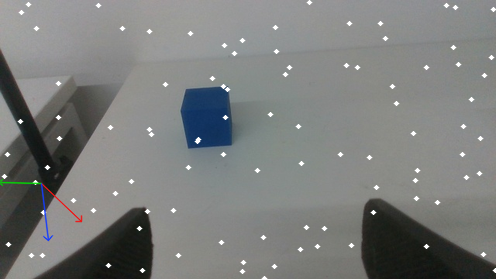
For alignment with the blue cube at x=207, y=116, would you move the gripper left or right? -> left
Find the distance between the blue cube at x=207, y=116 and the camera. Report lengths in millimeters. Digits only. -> 372
